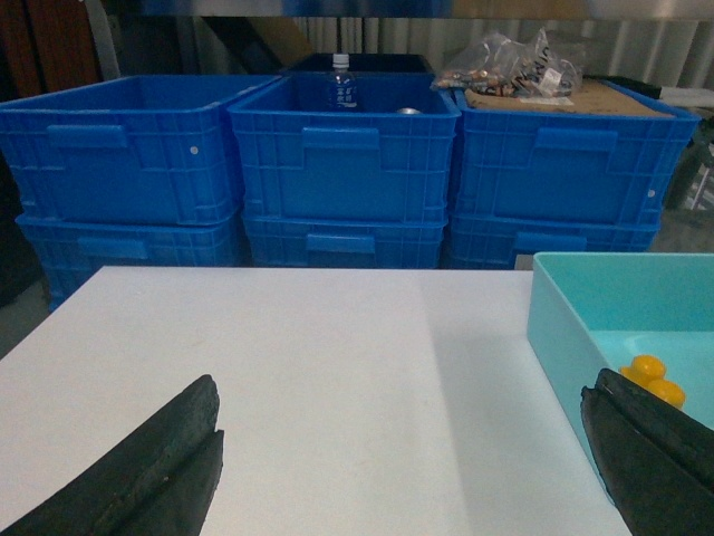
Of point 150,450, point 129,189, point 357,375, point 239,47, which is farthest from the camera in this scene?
point 239,47

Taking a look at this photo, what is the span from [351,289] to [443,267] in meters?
0.224

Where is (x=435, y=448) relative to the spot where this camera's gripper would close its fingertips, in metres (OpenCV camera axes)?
(0.048, 0.120, 0.284)

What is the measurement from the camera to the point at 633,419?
0.086 meters

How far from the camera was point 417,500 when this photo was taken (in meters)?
0.342

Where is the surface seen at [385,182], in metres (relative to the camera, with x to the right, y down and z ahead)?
(0.024, -0.138, 0.641)

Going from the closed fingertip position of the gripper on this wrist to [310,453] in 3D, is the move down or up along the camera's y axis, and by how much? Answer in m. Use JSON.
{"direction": "down", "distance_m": 0.123}

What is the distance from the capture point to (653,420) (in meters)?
0.081

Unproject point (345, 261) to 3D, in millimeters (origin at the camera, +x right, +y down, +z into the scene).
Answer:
(-36, -28, 703)

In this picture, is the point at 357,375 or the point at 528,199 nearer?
the point at 357,375

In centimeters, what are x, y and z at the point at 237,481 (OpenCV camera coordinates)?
(-10.3, 15.9, 35.5)

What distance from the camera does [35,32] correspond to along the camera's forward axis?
2.962 ft

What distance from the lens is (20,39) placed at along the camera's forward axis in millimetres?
933

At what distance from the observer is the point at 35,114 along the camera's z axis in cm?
57.6

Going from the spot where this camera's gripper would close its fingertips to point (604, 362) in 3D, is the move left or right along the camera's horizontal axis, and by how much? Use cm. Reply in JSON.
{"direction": "right", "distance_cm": 16.6}

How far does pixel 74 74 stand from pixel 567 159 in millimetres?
937

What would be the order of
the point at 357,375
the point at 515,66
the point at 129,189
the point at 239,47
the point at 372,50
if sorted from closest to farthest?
the point at 357,375 → the point at 129,189 → the point at 515,66 → the point at 239,47 → the point at 372,50

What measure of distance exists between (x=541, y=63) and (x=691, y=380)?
59.0 cm

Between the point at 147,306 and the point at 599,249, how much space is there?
0.653 m

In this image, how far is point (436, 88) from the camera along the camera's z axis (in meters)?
0.778

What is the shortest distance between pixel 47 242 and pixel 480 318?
24.94 inches

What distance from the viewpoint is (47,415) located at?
41.5cm

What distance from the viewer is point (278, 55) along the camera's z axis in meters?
1.343

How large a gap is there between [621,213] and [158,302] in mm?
665

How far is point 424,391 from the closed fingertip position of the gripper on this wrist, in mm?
356

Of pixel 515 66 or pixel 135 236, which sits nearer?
pixel 135 236
